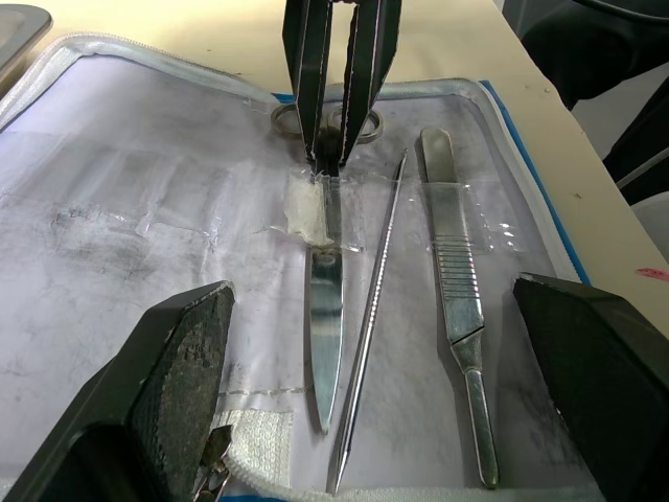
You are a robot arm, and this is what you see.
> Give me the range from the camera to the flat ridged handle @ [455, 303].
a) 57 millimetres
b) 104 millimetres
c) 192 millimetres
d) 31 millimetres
b) 104 millimetres
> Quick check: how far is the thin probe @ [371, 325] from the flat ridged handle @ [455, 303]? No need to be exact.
22 millimetres.
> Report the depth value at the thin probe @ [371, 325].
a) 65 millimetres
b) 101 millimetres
b) 101 millimetres
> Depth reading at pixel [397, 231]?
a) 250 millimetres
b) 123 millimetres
b) 123 millimetres
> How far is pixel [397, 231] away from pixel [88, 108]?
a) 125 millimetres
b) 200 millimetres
a) 125 millimetres
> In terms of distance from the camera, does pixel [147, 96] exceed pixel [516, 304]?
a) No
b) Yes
b) Yes
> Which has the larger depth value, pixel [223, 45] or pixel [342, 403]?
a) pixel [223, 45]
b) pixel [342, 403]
a) pixel [223, 45]
